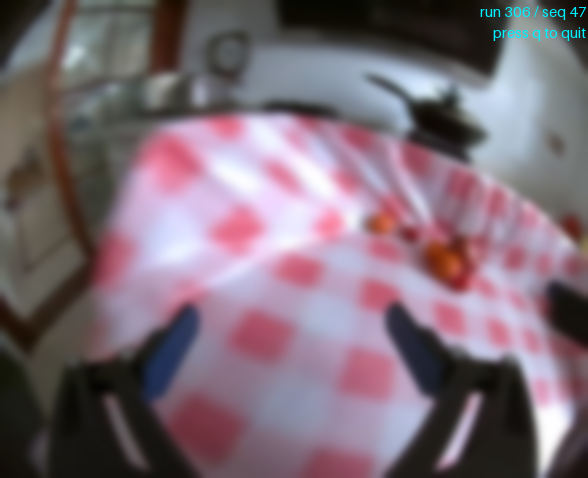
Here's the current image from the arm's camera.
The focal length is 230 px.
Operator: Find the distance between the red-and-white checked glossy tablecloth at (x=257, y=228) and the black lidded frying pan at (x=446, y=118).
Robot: 0.56 m
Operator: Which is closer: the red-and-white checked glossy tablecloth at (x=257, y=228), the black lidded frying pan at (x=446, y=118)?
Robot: The red-and-white checked glossy tablecloth
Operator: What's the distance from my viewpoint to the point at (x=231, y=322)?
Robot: 0.22 m
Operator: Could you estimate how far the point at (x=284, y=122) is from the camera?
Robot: 0.36 m
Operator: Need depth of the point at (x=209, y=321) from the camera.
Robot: 0.21 m
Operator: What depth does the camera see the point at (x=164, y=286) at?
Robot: 0.20 m
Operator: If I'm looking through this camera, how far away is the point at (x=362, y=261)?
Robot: 0.32 m
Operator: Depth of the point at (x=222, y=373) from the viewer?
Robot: 0.17 m
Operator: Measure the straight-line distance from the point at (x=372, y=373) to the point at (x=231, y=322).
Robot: 0.15 m
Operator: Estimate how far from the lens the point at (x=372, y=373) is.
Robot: 0.18 m
